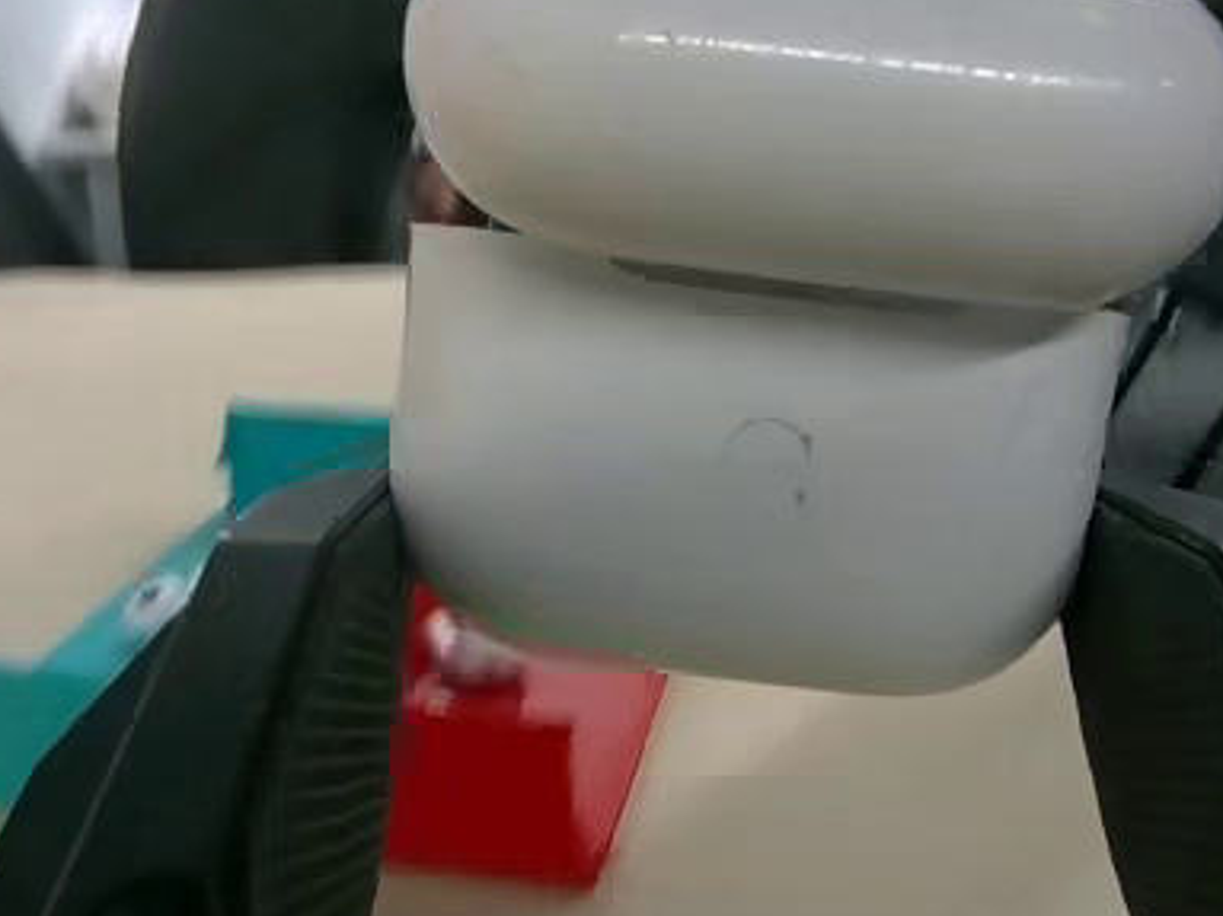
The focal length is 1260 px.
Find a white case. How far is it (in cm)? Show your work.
Pixel: (825, 451)
Edge pixels: (410, 242), (1123, 353)
Size in pixels = √((1123 - 410)² + (353 - 242)²) = 722 px
Physical size ≈ 5.0 cm
Depth = focal length × physical size / size in pixels = 1260 × 5.0 / 722 = 8.7 cm
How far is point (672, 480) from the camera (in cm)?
8.4
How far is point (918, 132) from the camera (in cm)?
7.3
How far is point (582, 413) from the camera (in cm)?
8.4
